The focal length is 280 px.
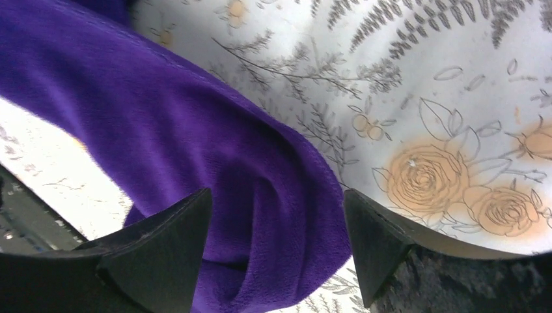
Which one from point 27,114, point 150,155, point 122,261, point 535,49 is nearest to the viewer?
point 122,261

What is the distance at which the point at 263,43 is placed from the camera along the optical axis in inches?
6.94

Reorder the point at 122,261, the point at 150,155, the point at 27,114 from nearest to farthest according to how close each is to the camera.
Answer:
1. the point at 122,261
2. the point at 150,155
3. the point at 27,114

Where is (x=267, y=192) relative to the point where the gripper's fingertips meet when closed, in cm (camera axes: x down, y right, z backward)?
(0.2, -0.6, -1.4)

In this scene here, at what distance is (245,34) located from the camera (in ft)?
0.589

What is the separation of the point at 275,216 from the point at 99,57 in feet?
0.457

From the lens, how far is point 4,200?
0.346m

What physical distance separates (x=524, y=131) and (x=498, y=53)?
0.131 feet

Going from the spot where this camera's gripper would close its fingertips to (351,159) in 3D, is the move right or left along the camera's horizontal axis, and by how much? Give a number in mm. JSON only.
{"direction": "right", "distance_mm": 45}

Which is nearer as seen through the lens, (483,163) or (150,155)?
(483,163)

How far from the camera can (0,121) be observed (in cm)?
31.4

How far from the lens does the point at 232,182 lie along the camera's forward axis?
0.167m

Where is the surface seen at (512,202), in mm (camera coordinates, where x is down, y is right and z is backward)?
(22, 121, -144)

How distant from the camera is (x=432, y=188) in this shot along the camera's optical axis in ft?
0.517

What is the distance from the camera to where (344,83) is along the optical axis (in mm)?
163

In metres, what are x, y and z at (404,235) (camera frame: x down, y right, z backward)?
(0.023, 0.038, -0.085)

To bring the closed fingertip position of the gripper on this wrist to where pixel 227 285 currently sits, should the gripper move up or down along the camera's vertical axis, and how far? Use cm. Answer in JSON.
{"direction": "down", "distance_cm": 5.4}

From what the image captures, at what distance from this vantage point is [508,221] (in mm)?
147

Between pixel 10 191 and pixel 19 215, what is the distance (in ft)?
0.101

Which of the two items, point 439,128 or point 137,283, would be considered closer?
point 137,283

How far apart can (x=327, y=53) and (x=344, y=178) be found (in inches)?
2.98

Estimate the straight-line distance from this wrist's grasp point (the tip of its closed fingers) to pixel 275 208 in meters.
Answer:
0.017

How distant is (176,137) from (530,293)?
0.549 ft

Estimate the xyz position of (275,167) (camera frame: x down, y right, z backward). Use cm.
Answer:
(0.4, -0.2, -16.2)

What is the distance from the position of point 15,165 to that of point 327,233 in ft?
1.218

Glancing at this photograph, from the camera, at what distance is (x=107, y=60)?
0.166 m

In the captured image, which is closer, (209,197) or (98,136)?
(209,197)
